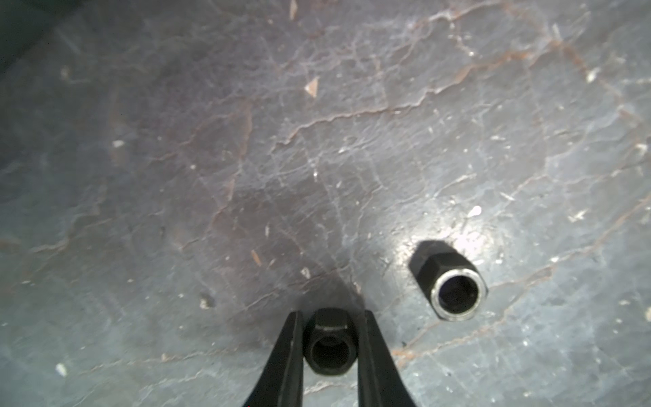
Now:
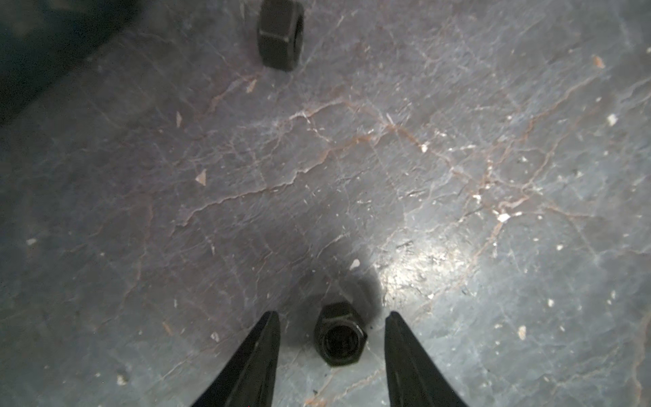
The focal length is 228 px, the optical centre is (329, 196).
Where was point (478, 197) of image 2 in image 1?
[644, 148]
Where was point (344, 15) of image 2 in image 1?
out of view
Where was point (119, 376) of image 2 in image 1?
[202, 300]
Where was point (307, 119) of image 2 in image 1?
[451, 22]
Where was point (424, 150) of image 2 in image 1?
[591, 78]
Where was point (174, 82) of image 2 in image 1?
out of view
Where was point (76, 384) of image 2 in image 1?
[160, 301]
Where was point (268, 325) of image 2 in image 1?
on the gripper
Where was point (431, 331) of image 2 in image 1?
[545, 297]
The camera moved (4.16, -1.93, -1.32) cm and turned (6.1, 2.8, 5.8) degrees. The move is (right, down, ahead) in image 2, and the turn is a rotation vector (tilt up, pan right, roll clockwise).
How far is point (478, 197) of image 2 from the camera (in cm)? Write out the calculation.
Match in image 1: (644, 148)
Lens distortion: small
Corrected for the turn = (644, 148) rotated by (-6.1, -2.8, -5.8) degrees = (603, 147)
Parallax in x = 603 - 478 = 125 px
Pixels from centre = 603 - 329 = 274 px
Depth = (focal length * move right - pixels from centre * move ahead) / parallax = (228 * 4.16 - 274 * (-1.32)) / 125 = (948.48 - (-361.68)) / 125 = 1310.16 / 125 = 10.5 cm
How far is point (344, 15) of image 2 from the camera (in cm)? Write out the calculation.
Match in image 1: out of view, so can't triangulate
Depth by eye ≈ 9.5 cm
